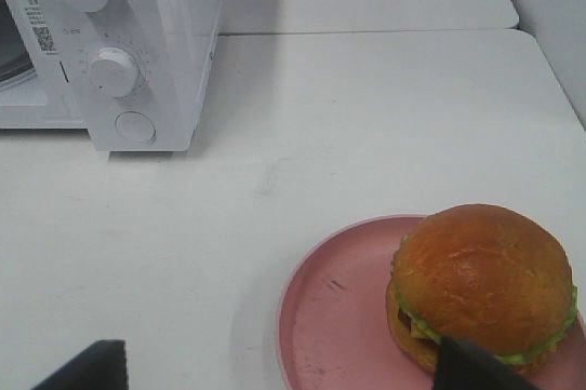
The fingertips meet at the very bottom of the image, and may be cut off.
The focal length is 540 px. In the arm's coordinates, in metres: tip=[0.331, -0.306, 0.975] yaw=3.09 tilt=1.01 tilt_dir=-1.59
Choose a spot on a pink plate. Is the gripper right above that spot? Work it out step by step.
Pink plate: at (333, 355)
Going straight down, the gripper lands: below the image
Error right in the image ≈ 0.033 m
Error up in the image ≈ 0.116 m
Image right, in the arm's axes = (cos(yaw), sin(yaw)) = (cos(3.09), sin(3.09)) = (-0.999, 0.052)
Image up, in the arm's axes = (-sin(yaw), cos(yaw)) = (-0.052, -0.999)
Move = error right × image right + error up × image up = 0.033 × (-0.999, 0.052) + 0.116 × (-0.052, -0.999) = (-0.039, -0.114) m
Target = tip + move = (0.331, -0.306) + (-0.039, -0.114) = (0.292, -0.420) m
Length of the move = √((-0.039)² + (-0.114)²) = 0.120 m
Lined up (within 0.02 m)? 0.120 ≥ 0.02, so no
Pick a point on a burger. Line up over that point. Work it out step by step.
Burger: at (481, 284)
Going straight down, the gripper lands: below the image
Error right in the image ≈ 0.110 m
Error up in the image ≈ 0.114 m
Image right, in the arm's axes = (cos(yaw), sin(yaw)) = (cos(3.09), sin(3.09)) = (-0.999, 0.052)
Image up, in the arm's axes = (-sin(yaw), cos(yaw)) = (-0.052, -0.999)
Move = error right × image right + error up × image up = 0.110 × (-0.999, 0.052) + 0.114 × (-0.052, -0.999) = (-0.116, -0.108) m
Target = tip + move = (0.331, -0.306) + (-0.116, -0.108) = (0.215, -0.414) m
Length of the move = √((-0.116)² + (-0.108)²) = 0.158 m
Lined up already (within 0.02 m)? 0.158 ≥ 0.02, so no
